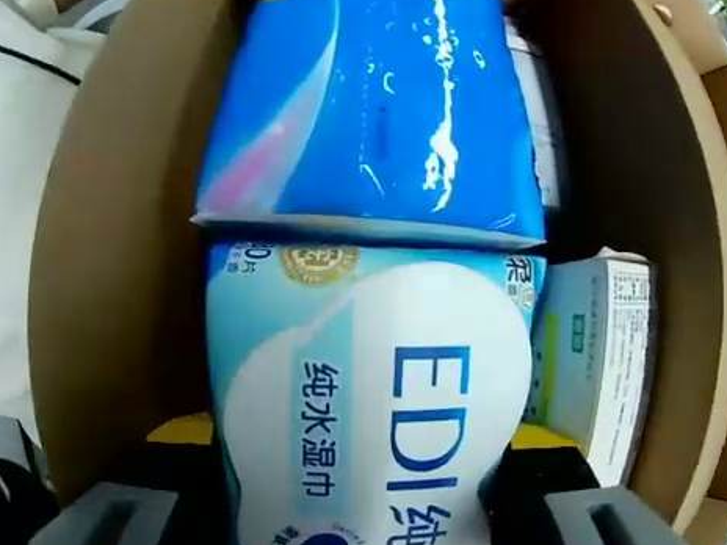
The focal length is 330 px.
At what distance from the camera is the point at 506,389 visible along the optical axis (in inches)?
2.83

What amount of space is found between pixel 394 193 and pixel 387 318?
29mm

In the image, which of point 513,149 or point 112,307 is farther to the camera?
point 513,149

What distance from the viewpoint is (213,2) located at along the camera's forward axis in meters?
0.079

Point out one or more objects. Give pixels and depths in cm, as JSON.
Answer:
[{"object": "soft white-and-blue wipes pack", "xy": [362, 422], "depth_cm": 6.8}, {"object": "blue tissue pack", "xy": [378, 85], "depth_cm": 7.7}]

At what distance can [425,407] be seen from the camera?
69mm

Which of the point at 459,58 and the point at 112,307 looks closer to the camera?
the point at 112,307

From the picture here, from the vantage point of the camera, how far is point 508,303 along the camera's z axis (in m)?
0.074

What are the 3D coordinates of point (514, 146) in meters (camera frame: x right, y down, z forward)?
(0.043, -0.036, 0.082)

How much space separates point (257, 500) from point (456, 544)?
0.188ft

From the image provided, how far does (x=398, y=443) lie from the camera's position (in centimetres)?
6.9

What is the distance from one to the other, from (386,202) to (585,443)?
9.1 cm

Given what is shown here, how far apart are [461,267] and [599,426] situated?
67 millimetres

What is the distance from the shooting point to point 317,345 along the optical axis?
2.74 inches

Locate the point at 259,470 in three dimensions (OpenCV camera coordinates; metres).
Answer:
(-0.025, 0.048, 0.066)

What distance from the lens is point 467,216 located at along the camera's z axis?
0.259 ft

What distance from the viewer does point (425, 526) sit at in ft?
0.222
